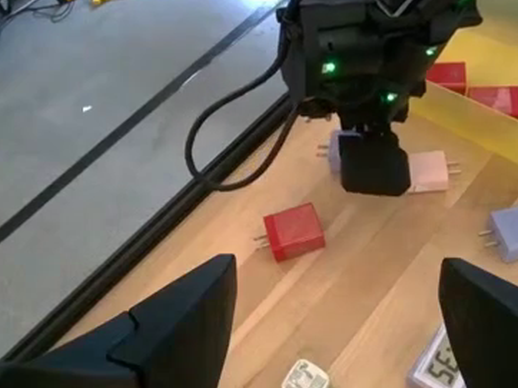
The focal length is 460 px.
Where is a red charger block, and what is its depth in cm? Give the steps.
Pixel: (294, 225)
Edge pixels: (267, 240), (319, 224)
Size in the image = √((319 - 267)² + (240 - 224)²) = 54 px
True size ≈ 5.5 cm
Depth = focal length · true size / size in the image = 460 · 5.5 / 54 = 46.9 cm
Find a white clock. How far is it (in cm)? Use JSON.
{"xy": [437, 378], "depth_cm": 35.5}
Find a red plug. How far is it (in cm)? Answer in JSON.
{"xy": [500, 98], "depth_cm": 52.5}
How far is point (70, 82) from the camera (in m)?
2.23
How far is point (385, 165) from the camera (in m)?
0.41
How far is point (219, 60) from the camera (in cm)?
210.3
